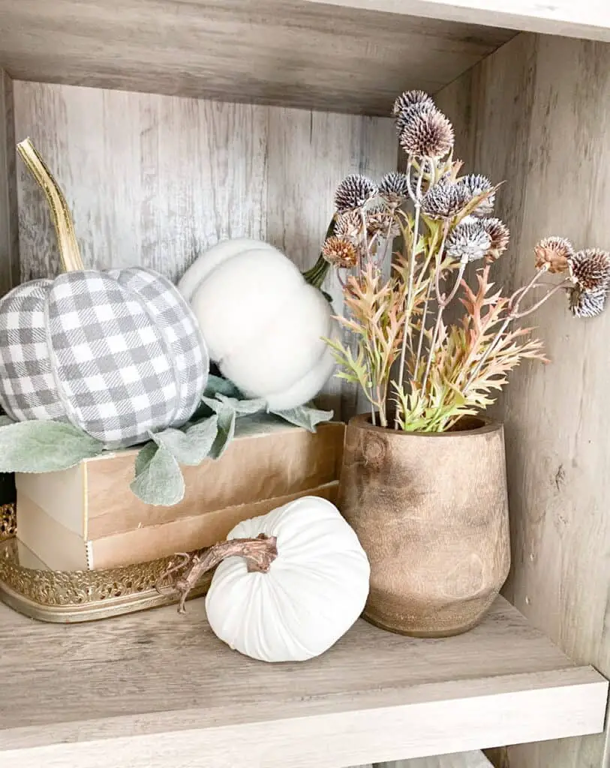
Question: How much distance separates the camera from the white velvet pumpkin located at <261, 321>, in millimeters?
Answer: 729 mm

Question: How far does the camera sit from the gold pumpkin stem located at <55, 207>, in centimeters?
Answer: 70.3 cm

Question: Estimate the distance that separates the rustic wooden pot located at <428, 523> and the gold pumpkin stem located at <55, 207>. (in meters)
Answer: 0.329 m

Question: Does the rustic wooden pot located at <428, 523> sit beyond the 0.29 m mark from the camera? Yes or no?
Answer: yes

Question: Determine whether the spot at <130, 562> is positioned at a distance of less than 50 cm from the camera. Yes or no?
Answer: no

